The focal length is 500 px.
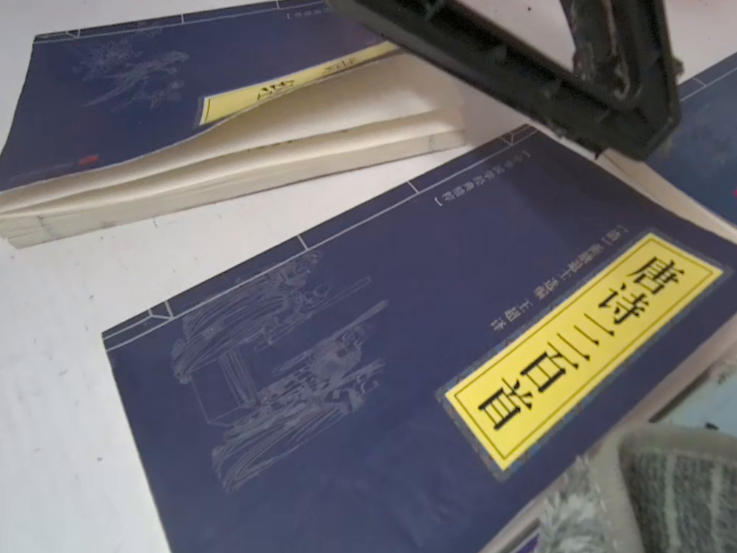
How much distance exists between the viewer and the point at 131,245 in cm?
19.2

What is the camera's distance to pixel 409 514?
10.2 centimetres

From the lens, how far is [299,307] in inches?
6.08

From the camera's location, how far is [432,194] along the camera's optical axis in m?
0.177

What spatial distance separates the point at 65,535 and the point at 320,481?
0.203ft

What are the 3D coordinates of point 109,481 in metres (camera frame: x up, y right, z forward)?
(-0.047, -0.061, 0.134)

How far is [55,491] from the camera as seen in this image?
0.136 meters

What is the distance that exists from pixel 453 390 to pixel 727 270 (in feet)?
0.294

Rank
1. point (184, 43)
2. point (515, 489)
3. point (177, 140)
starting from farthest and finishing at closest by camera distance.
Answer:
1. point (184, 43)
2. point (177, 140)
3. point (515, 489)

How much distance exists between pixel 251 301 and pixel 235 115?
0.251ft

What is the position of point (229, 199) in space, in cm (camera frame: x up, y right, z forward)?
(2.5, -4.7, 20.0)

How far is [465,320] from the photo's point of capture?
0.438 feet

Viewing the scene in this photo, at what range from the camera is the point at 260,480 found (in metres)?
0.119

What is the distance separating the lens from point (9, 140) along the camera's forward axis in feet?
0.708

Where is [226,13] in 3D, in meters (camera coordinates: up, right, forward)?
(0.121, -0.066, 0.283)

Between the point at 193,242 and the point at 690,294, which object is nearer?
the point at 690,294

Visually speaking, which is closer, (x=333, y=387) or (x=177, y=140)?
(x=333, y=387)

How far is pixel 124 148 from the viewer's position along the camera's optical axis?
19.9cm

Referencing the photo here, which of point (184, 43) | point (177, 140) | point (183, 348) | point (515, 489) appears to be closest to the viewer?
point (515, 489)

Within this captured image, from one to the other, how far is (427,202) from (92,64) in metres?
0.169

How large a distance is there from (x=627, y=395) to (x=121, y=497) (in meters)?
0.123

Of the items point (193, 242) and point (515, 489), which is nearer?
point (515, 489)
